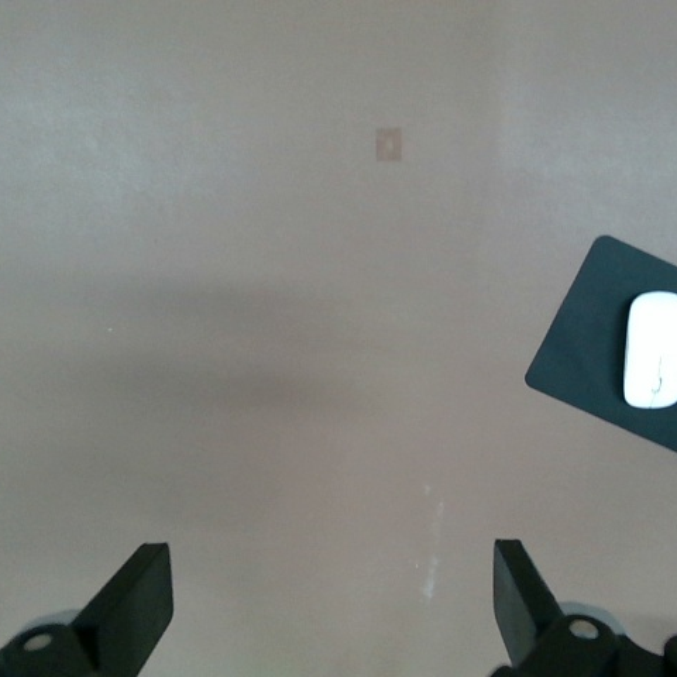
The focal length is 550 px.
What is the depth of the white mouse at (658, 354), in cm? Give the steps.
True size: about 11.1 cm
Edges: (655, 407), (662, 290)
Size in pixels = sqrt((662 - 655)^2 + (407 - 290)^2) = 117 px
Depth = focal length * true size / size in pixels = 550 * 11.1 / 117 = 52.2 cm
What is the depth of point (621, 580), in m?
0.582
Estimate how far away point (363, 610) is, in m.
0.622
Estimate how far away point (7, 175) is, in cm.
55.5
